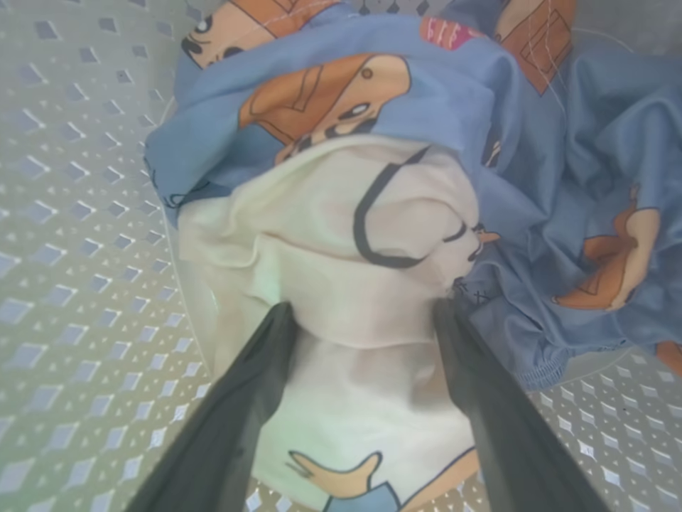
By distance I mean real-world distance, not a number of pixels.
How far would I have to move to get from the spot at pixel (632, 309) to the spot at pixel (133, 425) in a straight line? Round it.

The distance separating the spot at pixel (632, 309) and the spot at pixel (133, 425) is roughly 16 cm.

Check if the spot at pixel (477, 308) is closer to camera than the spot at pixel (632, 309). Reply YES or NO.

NO.

Please tell me the depth of the spot at pixel (513, 264) as seen from the camera. Round it.

The distance from the camera to the spot at pixel (513, 264) comes out to 12 cm.

What's the distance between the spot at pixel (477, 308) and the spot at pixel (30, 400)? Round it.

The distance separating the spot at pixel (477, 308) and the spot at pixel (30, 400) is roughly 15 cm.

distance from camera to the spot at pixel (577, 138)? Round it.

The range from the camera to the spot at pixel (577, 138) is 10 cm.

Has the spot at pixel (133, 425) got more than 6 cm of space between it and the camera? Reply YES or NO.

YES.

